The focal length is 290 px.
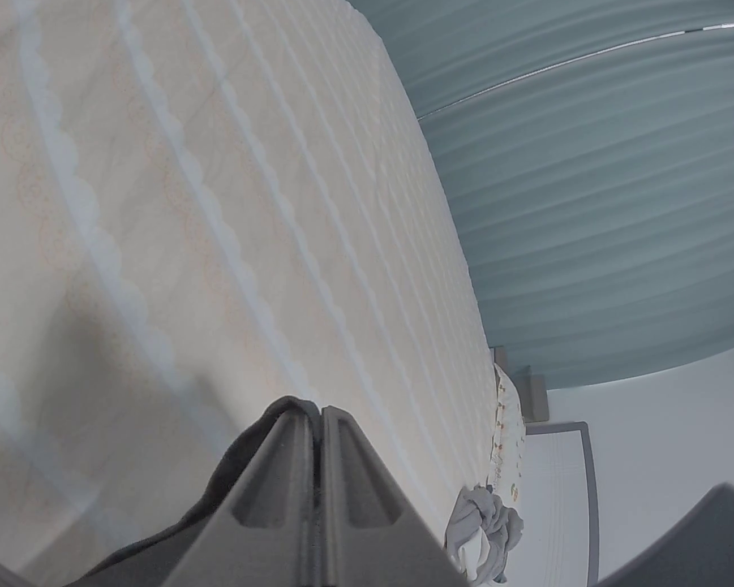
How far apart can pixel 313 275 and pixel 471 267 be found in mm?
1433

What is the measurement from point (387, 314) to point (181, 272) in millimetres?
285

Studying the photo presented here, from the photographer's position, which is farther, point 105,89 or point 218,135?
point 218,135

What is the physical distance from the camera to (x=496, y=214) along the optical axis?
4.512ft

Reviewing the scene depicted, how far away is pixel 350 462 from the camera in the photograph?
0.071 m

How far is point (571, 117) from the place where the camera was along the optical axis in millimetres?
1039

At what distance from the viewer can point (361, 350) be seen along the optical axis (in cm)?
32.4

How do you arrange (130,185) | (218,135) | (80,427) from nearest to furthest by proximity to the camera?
(80,427) → (130,185) → (218,135)

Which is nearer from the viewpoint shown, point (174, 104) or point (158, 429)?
point (158, 429)

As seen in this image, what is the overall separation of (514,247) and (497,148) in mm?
493

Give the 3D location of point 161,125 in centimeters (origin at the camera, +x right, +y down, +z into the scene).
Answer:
(-13.1, -10.9, 14.1)

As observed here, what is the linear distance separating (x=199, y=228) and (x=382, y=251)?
0.284 metres

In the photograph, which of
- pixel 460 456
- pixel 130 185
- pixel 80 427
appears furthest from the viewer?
pixel 460 456

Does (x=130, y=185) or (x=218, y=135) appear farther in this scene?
(x=218, y=135)

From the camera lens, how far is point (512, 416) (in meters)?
1.228

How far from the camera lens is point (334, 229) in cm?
31.2

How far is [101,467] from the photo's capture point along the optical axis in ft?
0.308

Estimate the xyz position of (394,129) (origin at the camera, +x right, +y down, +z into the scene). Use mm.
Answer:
(75, -386, 638)

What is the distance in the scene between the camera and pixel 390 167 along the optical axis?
1.749 feet

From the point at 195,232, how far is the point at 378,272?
10.35 inches

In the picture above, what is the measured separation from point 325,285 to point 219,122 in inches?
6.84

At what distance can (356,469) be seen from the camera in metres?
0.069

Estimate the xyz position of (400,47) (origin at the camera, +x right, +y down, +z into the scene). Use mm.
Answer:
(202, -1115, 1089)
